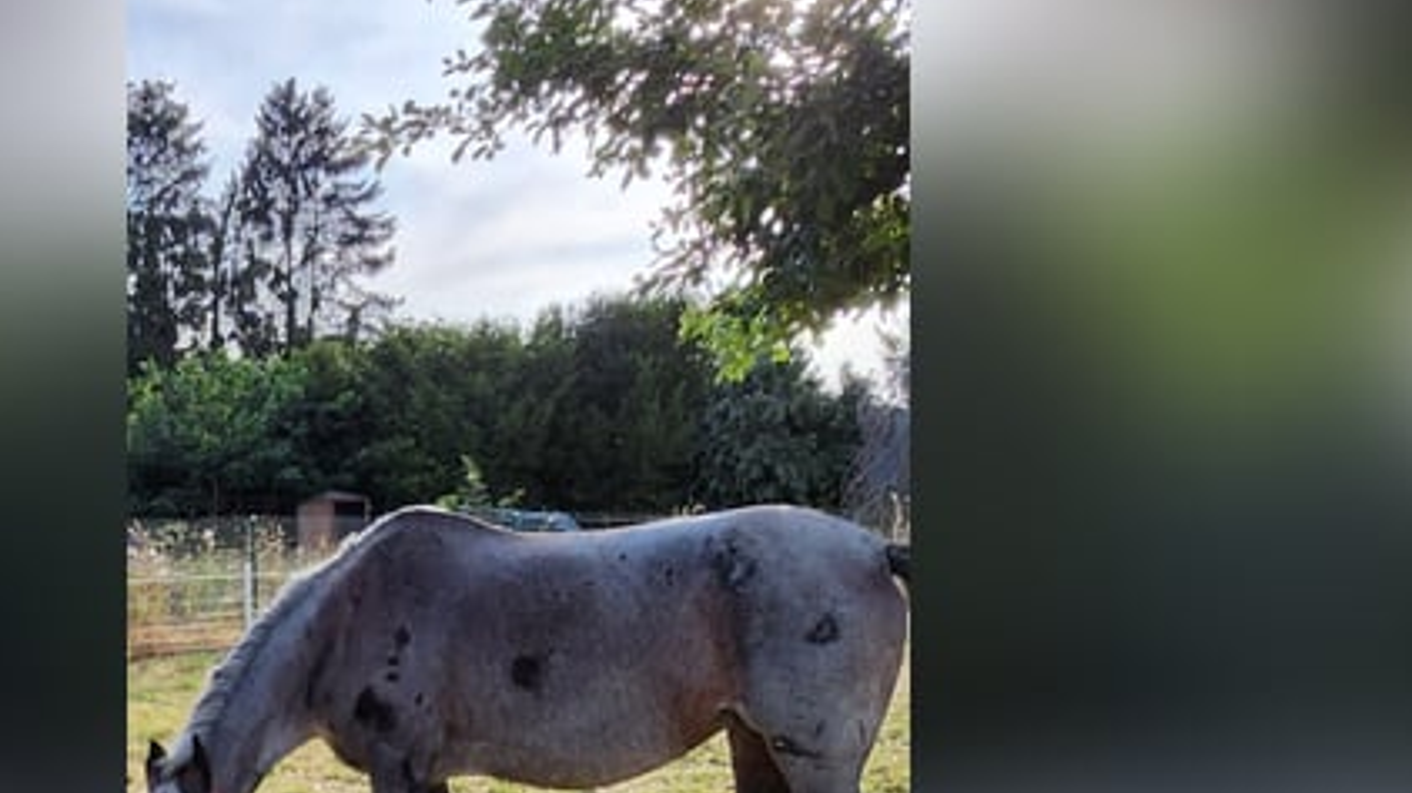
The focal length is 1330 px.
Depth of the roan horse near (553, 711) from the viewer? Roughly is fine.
Roughly 3.7 meters
